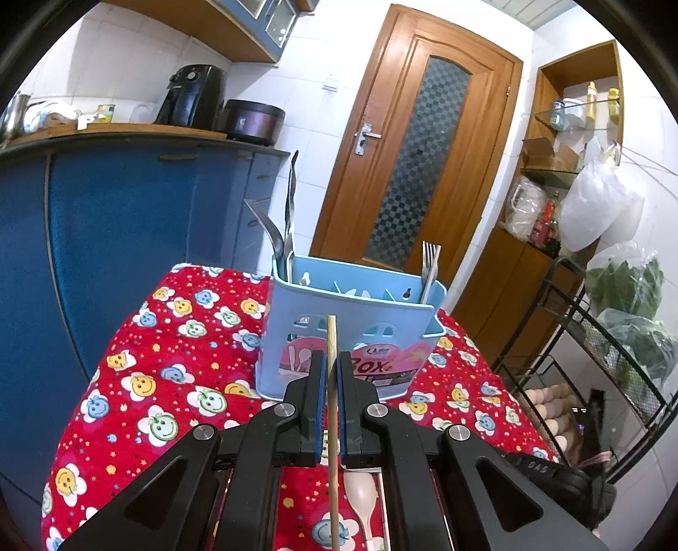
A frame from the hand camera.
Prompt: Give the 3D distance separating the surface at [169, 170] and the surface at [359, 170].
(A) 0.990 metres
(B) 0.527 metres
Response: A

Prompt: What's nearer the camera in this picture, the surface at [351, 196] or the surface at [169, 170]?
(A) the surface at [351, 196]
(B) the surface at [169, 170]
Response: B

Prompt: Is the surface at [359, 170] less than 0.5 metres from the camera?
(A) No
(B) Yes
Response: A

